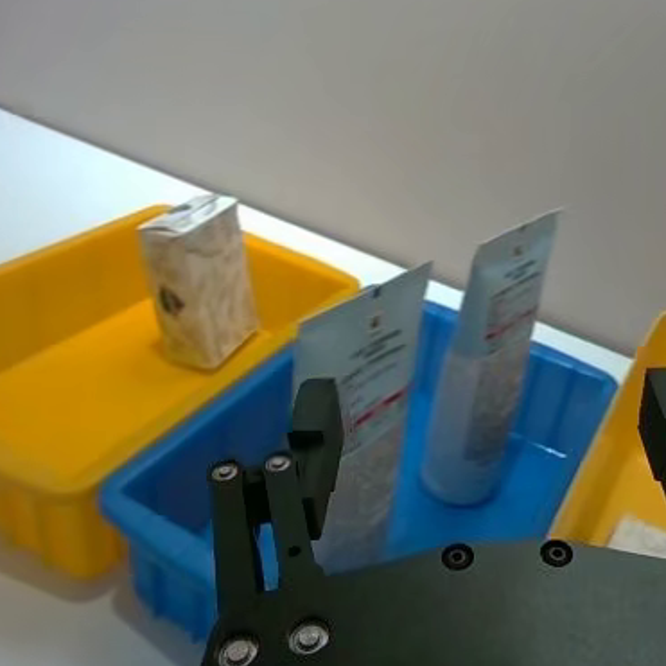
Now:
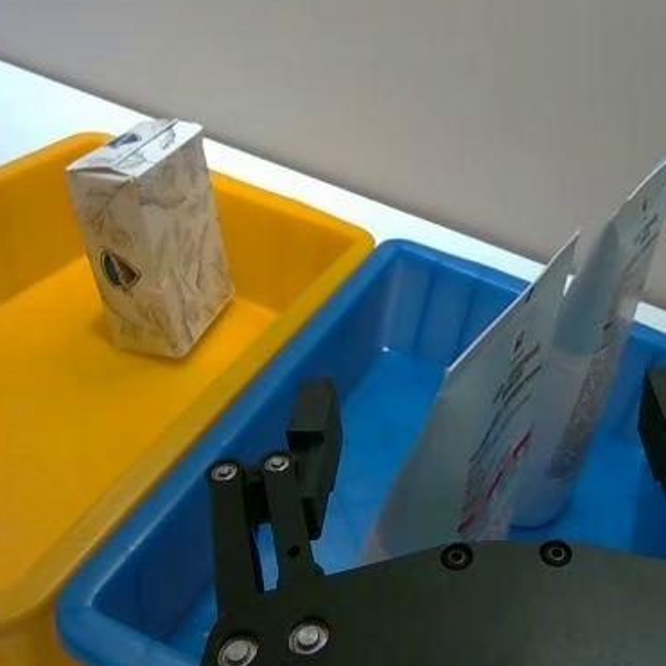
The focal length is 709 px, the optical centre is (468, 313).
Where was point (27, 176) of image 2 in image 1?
[114, 235]
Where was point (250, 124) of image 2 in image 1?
[291, 200]
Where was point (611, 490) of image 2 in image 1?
[536, 486]
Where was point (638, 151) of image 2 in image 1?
[591, 222]
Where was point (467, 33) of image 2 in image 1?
[455, 129]
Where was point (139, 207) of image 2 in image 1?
[185, 254]
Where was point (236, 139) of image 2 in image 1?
[280, 212]
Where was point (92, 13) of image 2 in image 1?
[175, 115]
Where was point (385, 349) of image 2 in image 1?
hidden
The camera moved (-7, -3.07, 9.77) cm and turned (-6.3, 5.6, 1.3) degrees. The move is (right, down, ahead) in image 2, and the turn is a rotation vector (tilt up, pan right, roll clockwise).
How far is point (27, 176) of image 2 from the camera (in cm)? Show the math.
Same point in image 1: (114, 235)
Lens distortion: small
Corrected for the turn = (114, 235) rotated by (6.3, -5.6, -1.3) degrees = (12, 157)
Shift in y = 157 - 176 = -19 px
Pixels from centre = 157 - 313 = -156 px
Depth = (focal length * move down - pixels from centre * move ahead) / shift = (709 * (-3.07) - (-156) * 9.77) / (-19) = (-2176.63 - (-1524.12)) / (-19) = -652.51 / (-19) = 34.3 cm
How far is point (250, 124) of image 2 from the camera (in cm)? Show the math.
Same point in image 1: (291, 200)
Lens distortion: small
Corrected for the turn = (291, 200) rotated by (6.3, -5.6, -1.3) degrees = (206, 119)
Shift in x = 206 - 250 = -44 px
Pixels from centre = 206 - 468 = -262 px
Depth = (focal length * move right - pixels from centre * move ahead) / shift = (709 * (-7) - (-262) * 9.77) / (-44) = (-4963 - (-2559.74)) / (-44) = -2403.26 / (-44) = 54.6 cm
